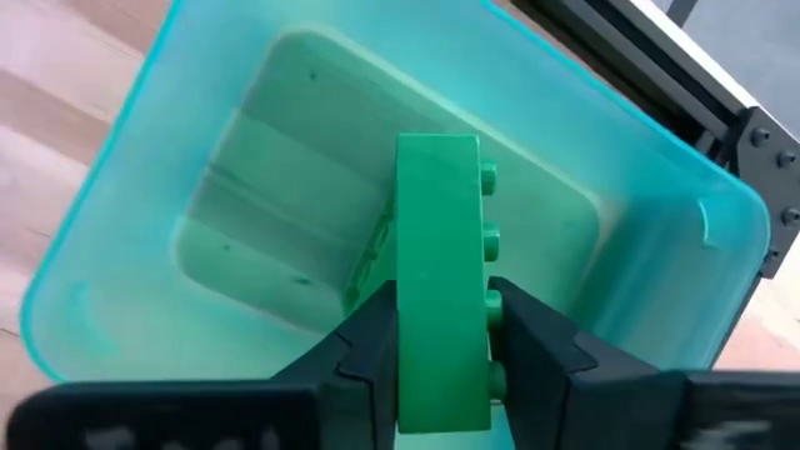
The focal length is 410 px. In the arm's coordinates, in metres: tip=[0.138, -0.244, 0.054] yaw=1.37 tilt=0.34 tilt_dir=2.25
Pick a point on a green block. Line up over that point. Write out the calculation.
Green block: at (438, 250)
Going straight down, the gripper lands at: (447, 294)
Error right in the picture ≈ -0.007 m
Error up in the picture ≈ 0.015 m
Picture right, in the arm's axes = (cos(yaw), sin(yaw)) = (cos(1.37), sin(1.37)) = (0.199, 0.980)
Picture up, in the arm's axes = (-sin(yaw), cos(yaw)) = (-0.980, 0.199)
Move = error right · picture right + error up · picture up = -0.007 · (0.199, 0.980) + 0.015 · (-0.980, 0.199) = (-0.016, -0.004) m
Target = tip + move = (0.138, -0.244) + (-0.016, -0.004) = (0.122, -0.248) m
Distance to move = √((-0.016)² + (-0.004)²) = 0.016 m
Already lined up (within 0.02 m)? 0.016 < 0.02, so yes
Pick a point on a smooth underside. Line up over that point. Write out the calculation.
Smooth underside: at (419, 361)
Going straight down, the gripper lands at: (447, 294)
Error right in the picture ≈ -0.014 m
Error up in the picture ≈ -0.007 m
Picture right, in the arm's axes = (cos(yaw), sin(yaw)) = (cos(1.37), sin(1.37)) = (0.199, 0.980)
Picture up, in the arm's axes = (-sin(yaw), cos(yaw)) = (-0.980, 0.199)
Move = error right · picture right + error up · picture up = -0.014 · (0.199, 0.980) + (-0.007) · (-0.980, 0.199) = (0.004, -0.015) m
Target = tip + move = (0.138, -0.244) + (0.004, -0.015) = (0.142, -0.259) m
Distance to move = √(0.004² + (-0.015)²) = 0.016 m
Already lined up (within 0.02 m)? 0.016 < 0.02, so yes
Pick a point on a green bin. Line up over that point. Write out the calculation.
Green bin: at (250, 263)
Going straight down, the gripper lands at: (447, 294)
Error right in the picture ≈ -0.059 m
Error up in the picture ≈ -0.001 m
Picture right, in the arm's axes = (cos(yaw), sin(yaw)) = (cos(1.37), sin(1.37)) = (0.199, 0.980)
Picture up, in the arm's axes = (-sin(yaw), cos(yaw)) = (-0.980, 0.199)
Move = error right · picture right + error up · picture up = -0.059 · (0.199, 0.980) + (-0.001) · (-0.980, 0.199) = (-0.011, -0.058) m
Target = tip + move = (0.138, -0.244) + (-0.011, -0.058) = (0.127, -0.302) m
Distance to move = √((-0.011)² + (-0.058)²) = 0.059 m
Already lined up (within 0.02 m)? 0.059 ≥ 0.02, so no
